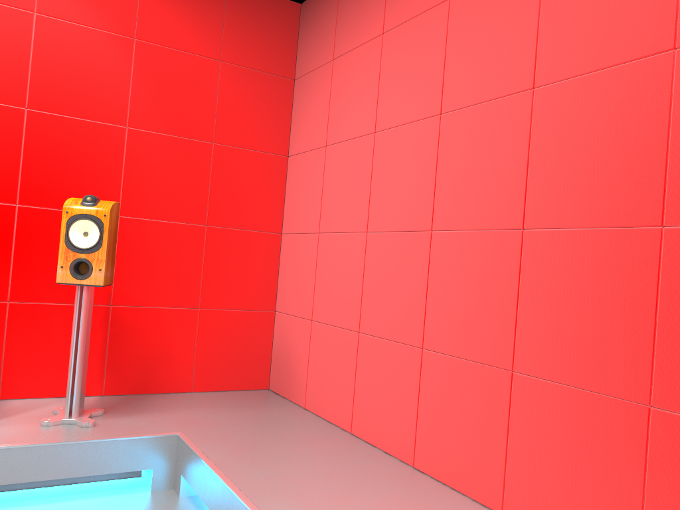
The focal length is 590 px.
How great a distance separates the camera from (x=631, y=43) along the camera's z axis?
177 cm

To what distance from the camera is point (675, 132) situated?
163 cm

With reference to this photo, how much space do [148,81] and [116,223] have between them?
3.12 ft

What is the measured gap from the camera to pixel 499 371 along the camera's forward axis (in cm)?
211

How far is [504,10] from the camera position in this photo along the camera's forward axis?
7.33 ft

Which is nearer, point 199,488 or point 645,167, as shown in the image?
point 645,167

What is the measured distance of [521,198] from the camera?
209cm

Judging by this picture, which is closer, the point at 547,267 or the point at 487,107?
the point at 547,267

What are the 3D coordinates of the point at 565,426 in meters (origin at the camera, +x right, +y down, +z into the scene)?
(0.71, 0.54, 1.86)

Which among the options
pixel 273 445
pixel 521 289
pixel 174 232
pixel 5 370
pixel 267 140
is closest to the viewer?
pixel 521 289

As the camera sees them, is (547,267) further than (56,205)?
No

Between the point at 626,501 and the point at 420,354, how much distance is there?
0.99 m

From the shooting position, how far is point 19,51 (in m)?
3.01

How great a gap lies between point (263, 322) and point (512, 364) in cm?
200

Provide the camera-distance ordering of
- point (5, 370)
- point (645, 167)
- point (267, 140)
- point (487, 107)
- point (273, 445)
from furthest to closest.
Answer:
point (267, 140) > point (5, 370) > point (273, 445) > point (487, 107) > point (645, 167)

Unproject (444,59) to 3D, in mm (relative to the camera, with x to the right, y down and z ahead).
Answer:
(447, -836, 2518)

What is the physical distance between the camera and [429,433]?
94.8 inches

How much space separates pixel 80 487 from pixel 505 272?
2.05 metres

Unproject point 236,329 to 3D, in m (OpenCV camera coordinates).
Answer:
(-0.64, 0.46, 3.64)

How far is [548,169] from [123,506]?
2.14 m

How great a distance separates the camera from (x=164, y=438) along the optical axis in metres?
2.65

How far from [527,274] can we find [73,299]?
238cm

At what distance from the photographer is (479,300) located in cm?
223
